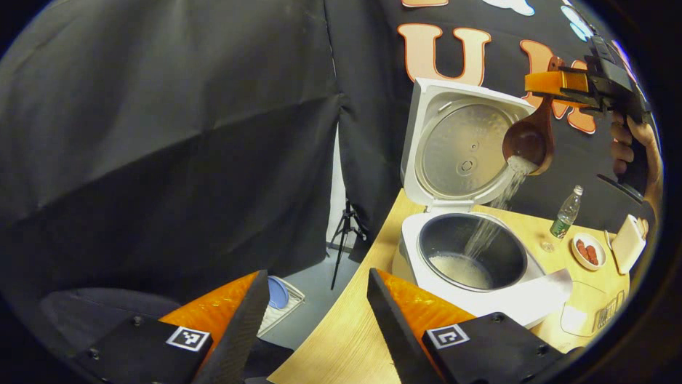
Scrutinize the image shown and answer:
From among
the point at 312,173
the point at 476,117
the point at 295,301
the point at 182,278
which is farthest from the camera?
the point at 295,301

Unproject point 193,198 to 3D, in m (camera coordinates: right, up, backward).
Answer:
(-0.321, -0.020, -0.433)

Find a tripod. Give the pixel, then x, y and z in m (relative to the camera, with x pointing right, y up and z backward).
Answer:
[344, 227], at (0.025, -0.227, -1.301)

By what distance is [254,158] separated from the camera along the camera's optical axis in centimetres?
59.0

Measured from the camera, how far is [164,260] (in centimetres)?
39.3

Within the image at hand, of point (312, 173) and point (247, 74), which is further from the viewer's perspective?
point (312, 173)

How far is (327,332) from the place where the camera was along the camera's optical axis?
1.139ft

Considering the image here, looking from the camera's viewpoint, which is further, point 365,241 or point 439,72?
point 365,241

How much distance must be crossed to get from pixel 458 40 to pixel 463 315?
90.1 centimetres

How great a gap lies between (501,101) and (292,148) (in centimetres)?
63.3

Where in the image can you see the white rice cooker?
[431, 260]

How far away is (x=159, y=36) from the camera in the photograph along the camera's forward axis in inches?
8.71

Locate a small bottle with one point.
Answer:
[564, 212]

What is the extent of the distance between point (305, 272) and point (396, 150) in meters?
0.97

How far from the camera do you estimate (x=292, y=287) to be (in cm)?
112.3

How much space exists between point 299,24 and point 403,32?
1.313 feet

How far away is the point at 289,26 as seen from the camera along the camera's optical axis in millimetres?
521

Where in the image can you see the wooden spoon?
(529, 138)

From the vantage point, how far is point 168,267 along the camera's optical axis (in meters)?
0.40

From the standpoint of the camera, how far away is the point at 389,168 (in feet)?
3.41

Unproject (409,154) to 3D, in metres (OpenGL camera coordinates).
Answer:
(0.110, 0.066, -0.355)
